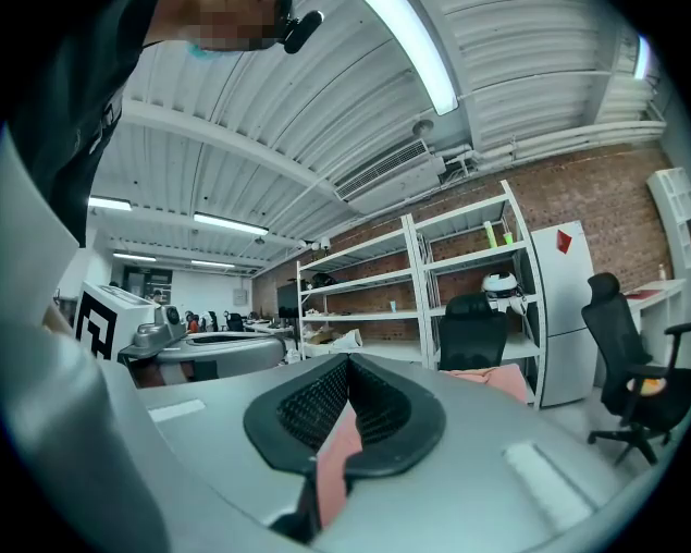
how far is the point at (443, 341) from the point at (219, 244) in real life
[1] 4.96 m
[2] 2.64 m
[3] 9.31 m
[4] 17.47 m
[1]
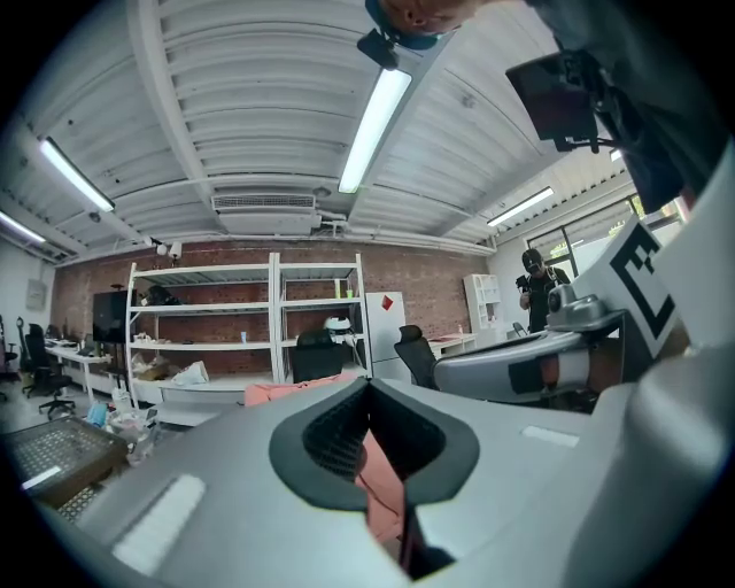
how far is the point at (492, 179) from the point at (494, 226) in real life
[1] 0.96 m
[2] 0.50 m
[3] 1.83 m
[3]
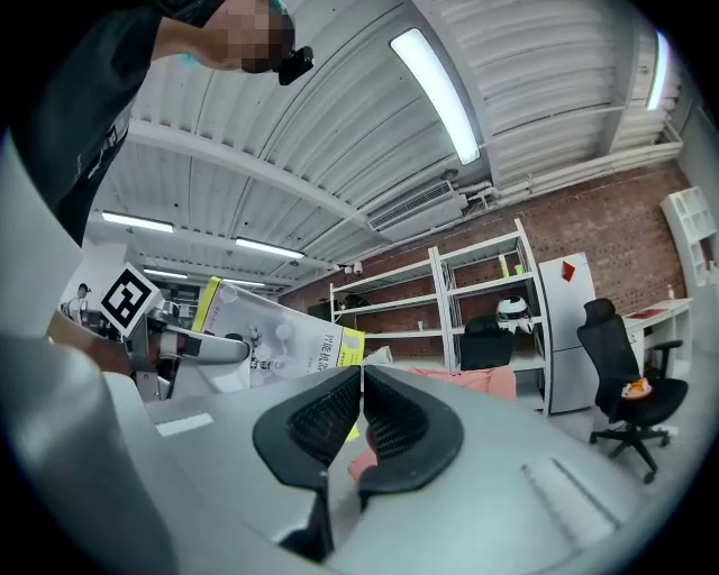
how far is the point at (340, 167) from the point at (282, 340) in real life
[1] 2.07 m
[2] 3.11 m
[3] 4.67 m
[1]
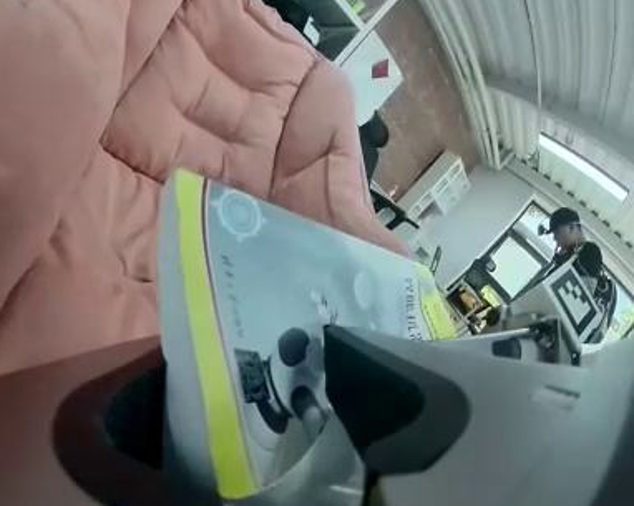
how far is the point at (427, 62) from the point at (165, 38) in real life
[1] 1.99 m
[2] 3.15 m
[2]
